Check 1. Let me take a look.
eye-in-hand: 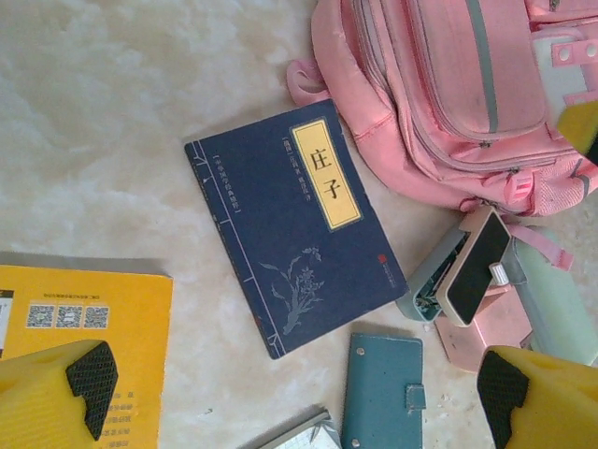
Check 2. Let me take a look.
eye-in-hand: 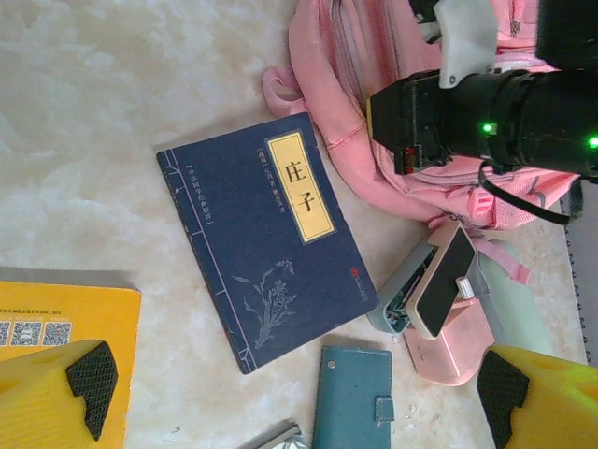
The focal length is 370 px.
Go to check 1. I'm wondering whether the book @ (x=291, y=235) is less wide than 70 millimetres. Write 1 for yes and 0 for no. 0
